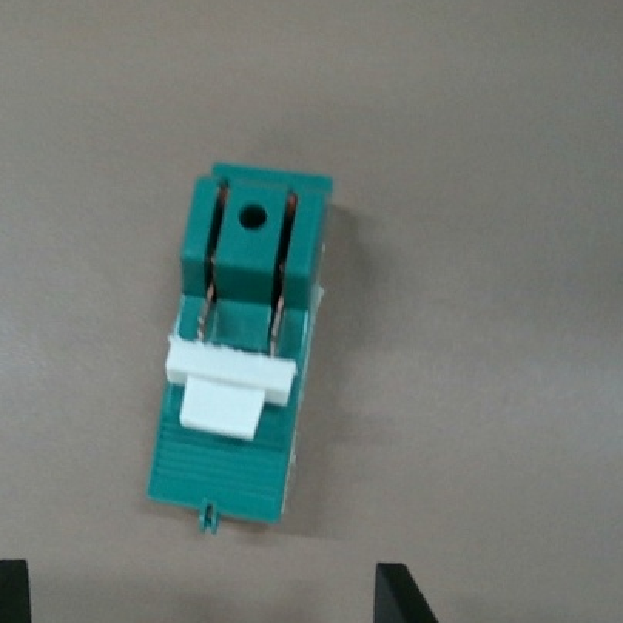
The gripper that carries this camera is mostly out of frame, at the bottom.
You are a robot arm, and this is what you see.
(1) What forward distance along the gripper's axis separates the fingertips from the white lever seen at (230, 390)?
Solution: 0.8 in
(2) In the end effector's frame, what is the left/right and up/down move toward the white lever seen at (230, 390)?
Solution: right 0.3 in; up 2.2 in
